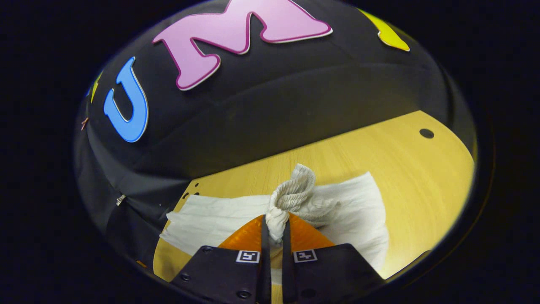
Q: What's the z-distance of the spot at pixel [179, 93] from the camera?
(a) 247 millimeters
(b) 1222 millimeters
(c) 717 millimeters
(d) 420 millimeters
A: (a) 247 millimeters
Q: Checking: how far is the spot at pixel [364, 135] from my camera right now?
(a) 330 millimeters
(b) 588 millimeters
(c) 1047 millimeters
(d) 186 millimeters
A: (a) 330 millimeters
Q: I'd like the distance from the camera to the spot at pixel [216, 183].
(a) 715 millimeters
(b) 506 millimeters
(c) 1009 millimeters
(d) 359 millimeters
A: (b) 506 millimeters
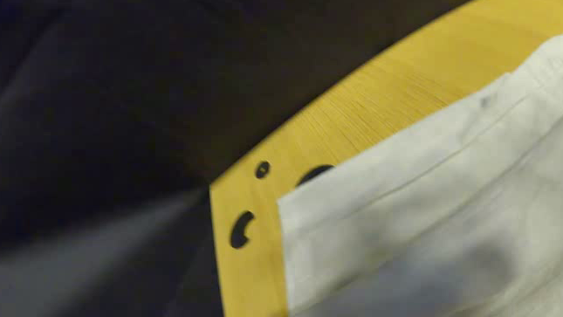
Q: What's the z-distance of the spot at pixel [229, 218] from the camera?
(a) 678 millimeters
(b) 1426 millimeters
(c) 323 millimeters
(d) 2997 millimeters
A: (c) 323 millimeters
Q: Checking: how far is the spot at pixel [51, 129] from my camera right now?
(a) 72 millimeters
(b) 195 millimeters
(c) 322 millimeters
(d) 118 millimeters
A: (b) 195 millimeters
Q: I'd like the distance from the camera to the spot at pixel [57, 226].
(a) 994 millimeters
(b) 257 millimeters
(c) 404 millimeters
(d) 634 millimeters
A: (b) 257 millimeters
